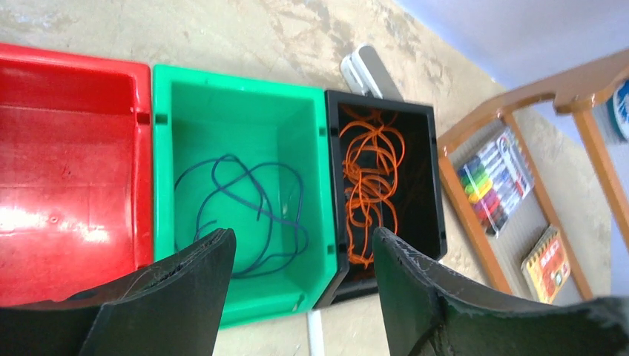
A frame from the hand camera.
Input: Am I, at my fingertips, closer than 7 centimeters to the green plastic bin near (252, 119)? Return a boolean.
Output: False
Input: Determine if the end effector, advanced 4.8 centimeters along its pointing direction, would still be short of the black plastic bin near (415, 200). Return a boolean.
Output: True
Input: Looking at this frame, should the TCP go left to align with the black plastic bin near (415, 200)? Return a boolean.
Output: False
